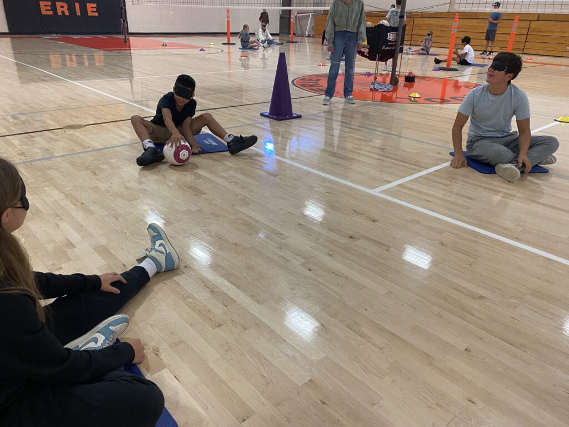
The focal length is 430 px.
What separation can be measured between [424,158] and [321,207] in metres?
1.68

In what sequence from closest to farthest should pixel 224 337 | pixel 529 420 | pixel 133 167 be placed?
pixel 529 420, pixel 224 337, pixel 133 167

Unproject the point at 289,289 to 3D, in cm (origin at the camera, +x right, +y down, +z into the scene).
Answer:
(3, 39, 220)

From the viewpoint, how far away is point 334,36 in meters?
6.30

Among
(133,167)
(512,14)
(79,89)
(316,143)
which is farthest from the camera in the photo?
(512,14)

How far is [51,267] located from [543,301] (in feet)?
8.32

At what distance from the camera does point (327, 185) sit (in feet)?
11.5

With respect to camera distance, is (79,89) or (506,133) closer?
(506,133)

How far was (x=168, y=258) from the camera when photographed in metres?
2.29

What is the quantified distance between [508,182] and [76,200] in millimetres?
3463

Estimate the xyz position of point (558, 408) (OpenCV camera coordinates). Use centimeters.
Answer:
(99, 71, 157)

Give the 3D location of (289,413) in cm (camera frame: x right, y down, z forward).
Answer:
(2, 70, 152)

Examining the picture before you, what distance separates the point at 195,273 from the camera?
2305mm

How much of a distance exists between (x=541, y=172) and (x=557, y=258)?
1689mm

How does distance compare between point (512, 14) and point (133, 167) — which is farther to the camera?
point (512, 14)

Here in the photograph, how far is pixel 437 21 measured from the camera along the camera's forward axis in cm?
1738

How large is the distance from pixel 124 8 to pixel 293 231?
16910mm

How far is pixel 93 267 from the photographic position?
230 centimetres

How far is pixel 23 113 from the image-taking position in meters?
5.42

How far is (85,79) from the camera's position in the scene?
7.88m

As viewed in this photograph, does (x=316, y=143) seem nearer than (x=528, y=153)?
No

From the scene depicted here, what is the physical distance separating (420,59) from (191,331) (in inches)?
517

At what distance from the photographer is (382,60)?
8375mm
